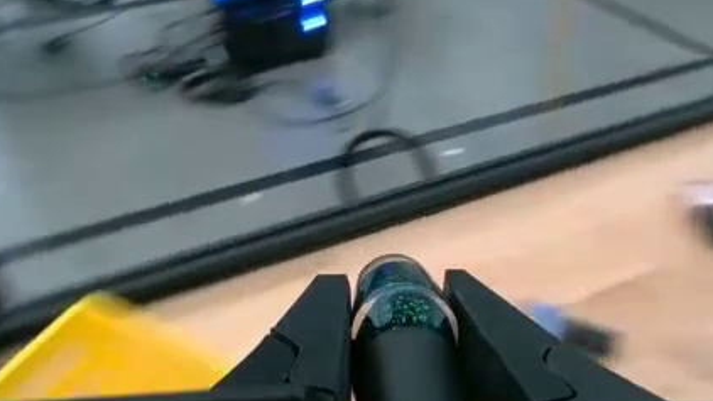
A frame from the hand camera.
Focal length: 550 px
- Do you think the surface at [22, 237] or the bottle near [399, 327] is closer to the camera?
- The bottle near [399, 327]
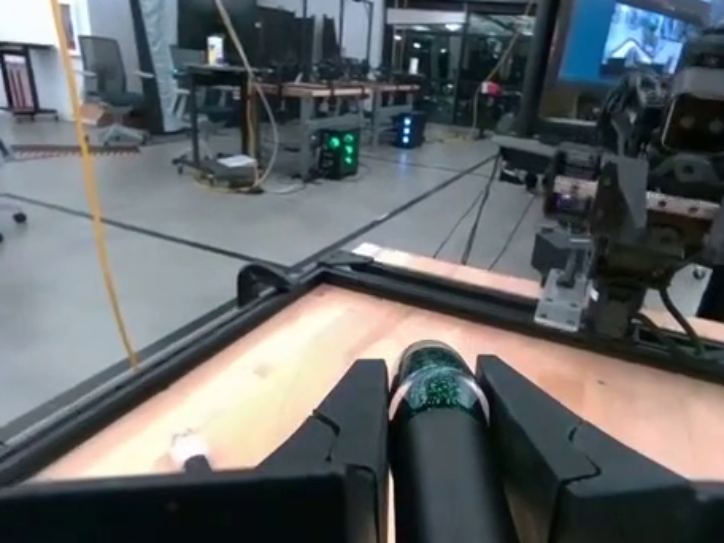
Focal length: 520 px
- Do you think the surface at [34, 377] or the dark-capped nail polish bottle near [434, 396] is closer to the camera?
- The dark-capped nail polish bottle near [434, 396]
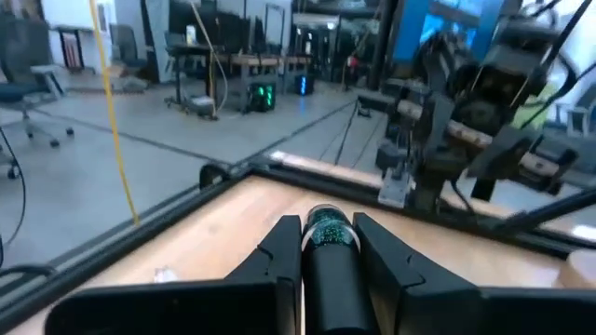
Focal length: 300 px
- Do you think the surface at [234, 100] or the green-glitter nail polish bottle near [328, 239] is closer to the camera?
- The green-glitter nail polish bottle near [328, 239]
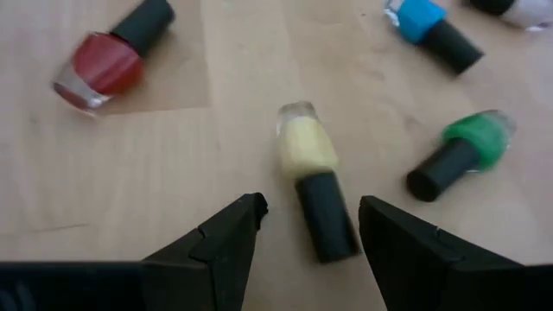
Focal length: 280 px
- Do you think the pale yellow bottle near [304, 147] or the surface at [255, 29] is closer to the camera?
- The pale yellow bottle near [304, 147]
